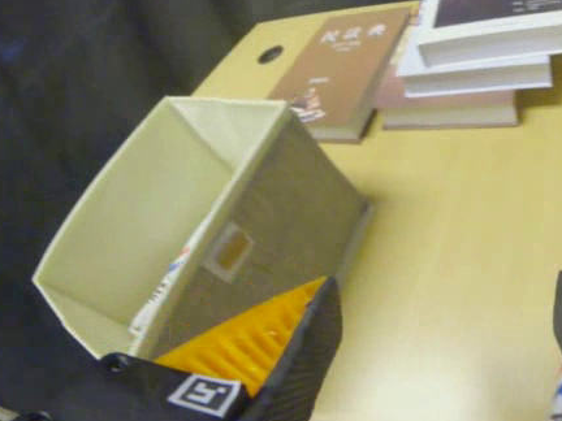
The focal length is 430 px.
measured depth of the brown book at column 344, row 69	52 centimetres
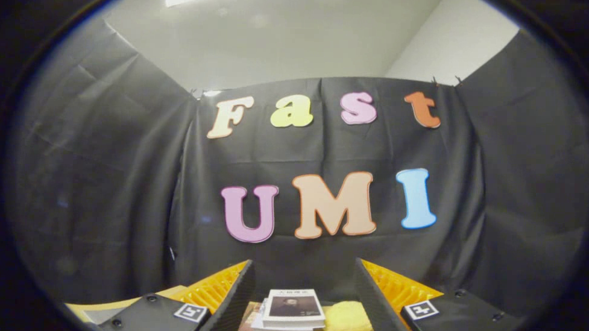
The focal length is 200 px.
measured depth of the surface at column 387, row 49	181 centimetres
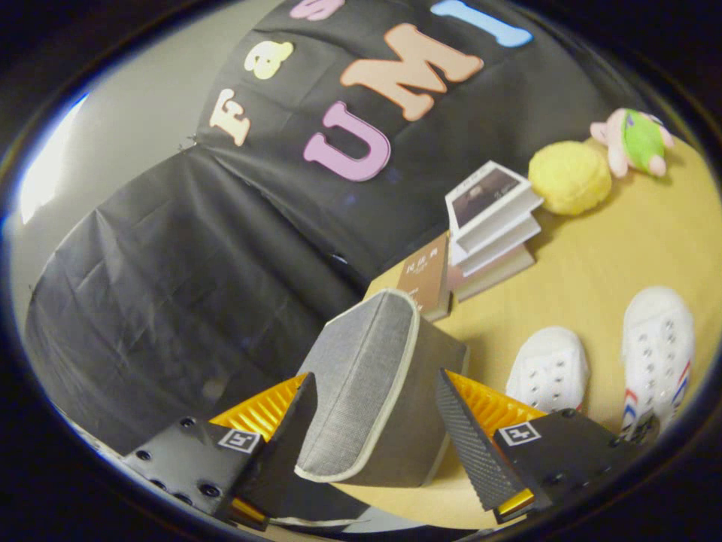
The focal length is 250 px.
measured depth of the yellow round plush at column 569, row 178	24 centimetres
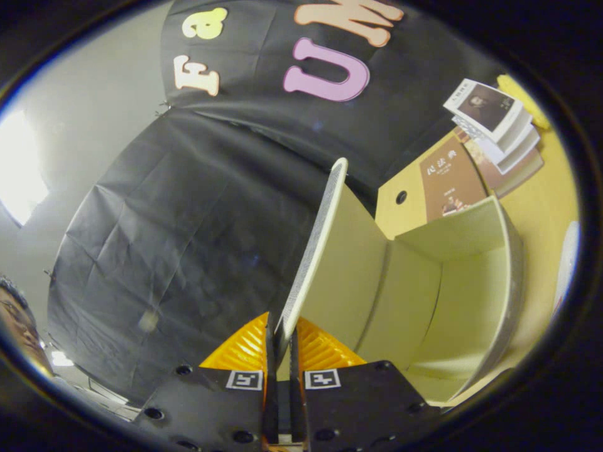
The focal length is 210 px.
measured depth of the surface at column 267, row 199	85 centimetres
